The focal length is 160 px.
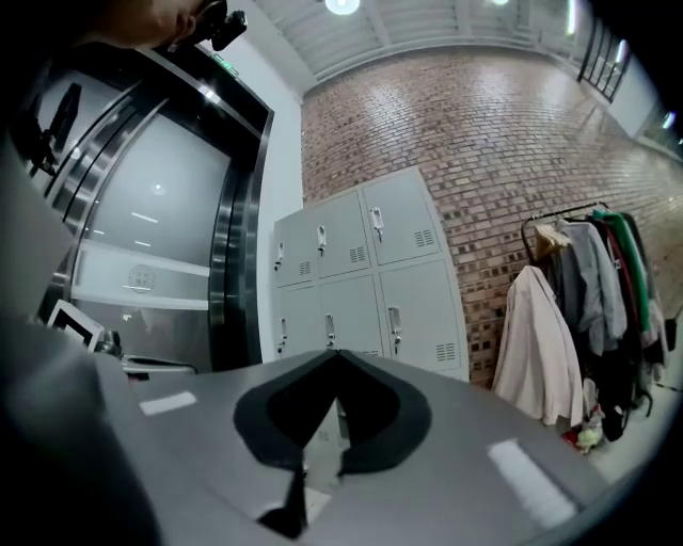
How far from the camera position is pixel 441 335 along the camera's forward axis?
0.473 m

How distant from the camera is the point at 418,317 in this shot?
20.48 inches

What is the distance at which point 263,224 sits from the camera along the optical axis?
36.64 inches

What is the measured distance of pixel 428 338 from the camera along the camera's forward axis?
49.2 centimetres

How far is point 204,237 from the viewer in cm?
74.8

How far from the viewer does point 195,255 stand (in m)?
0.692

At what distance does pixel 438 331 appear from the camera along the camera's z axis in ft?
1.579

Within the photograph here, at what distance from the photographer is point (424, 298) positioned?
52.2 centimetres

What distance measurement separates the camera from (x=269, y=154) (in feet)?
3.566
